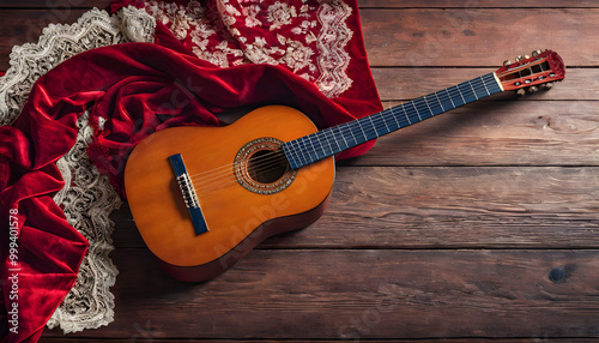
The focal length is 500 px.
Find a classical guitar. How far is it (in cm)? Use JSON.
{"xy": [272, 169], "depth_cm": 114.5}
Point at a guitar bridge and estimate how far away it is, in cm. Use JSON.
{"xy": [188, 193], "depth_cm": 105.7}
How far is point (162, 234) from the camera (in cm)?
104.7
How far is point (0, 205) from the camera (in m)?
1.088
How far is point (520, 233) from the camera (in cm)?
120.7
